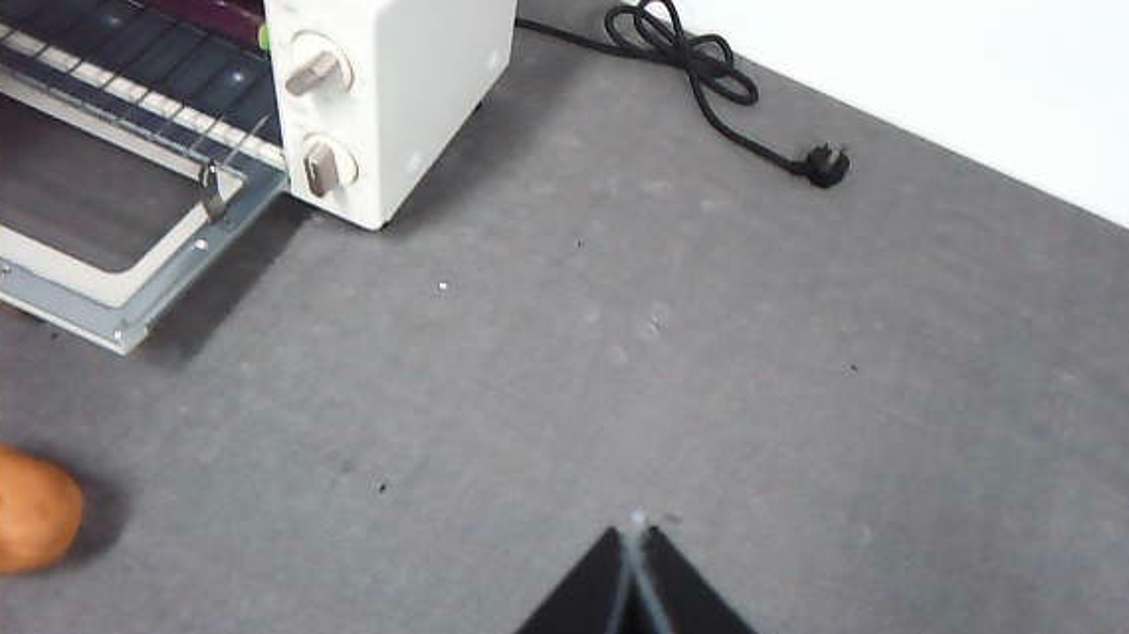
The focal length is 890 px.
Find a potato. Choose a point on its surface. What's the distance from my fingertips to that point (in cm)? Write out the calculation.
Where the fingertips would meet: pixel (635, 548), depth ≈ 13.4 cm
Potato: pixel (36, 498), depth ≈ 43.6 cm
Forward = object depth − fingertip depth = 43.6 − 13.4 = 30.2 cm
Right of the fingertips ≈ -29.2 cm
Down from the fingertips ≈ 3.4 cm
Distance = √(forward² + right² + down²) = √(30.2² + (-29.2)² + 3.4²) = 42.1 cm
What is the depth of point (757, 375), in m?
0.640
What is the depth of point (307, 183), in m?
0.574
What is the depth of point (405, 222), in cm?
63.6
